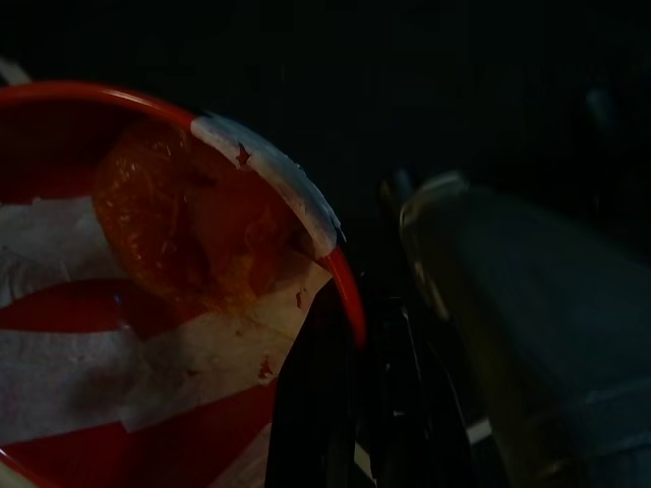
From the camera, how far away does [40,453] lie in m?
0.116

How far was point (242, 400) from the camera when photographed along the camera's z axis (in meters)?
0.141

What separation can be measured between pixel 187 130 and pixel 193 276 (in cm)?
7.1

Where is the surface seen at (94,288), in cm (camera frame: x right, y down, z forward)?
(-7.9, 1.6, 13.9)

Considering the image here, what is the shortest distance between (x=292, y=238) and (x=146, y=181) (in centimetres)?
4.4

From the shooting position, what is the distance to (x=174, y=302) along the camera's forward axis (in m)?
0.138

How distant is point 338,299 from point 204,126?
0.129 ft

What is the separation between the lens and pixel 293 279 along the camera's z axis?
12.6 cm

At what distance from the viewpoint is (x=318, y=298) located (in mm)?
83

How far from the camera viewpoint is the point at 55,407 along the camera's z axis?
0.406ft

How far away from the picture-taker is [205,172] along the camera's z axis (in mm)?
114

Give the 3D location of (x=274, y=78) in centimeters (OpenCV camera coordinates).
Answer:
(-8.0, -24.4, 61.9)

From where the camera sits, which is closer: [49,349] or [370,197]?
[49,349]

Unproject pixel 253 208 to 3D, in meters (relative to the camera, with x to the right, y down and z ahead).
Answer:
(-0.020, -0.009, 0.115)

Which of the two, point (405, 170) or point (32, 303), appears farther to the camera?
point (405, 170)

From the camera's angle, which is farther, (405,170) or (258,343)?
(405,170)

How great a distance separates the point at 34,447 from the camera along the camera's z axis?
11.7 centimetres

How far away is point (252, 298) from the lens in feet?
0.431

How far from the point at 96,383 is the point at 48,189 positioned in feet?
0.207

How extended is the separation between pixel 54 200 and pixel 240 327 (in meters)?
0.069
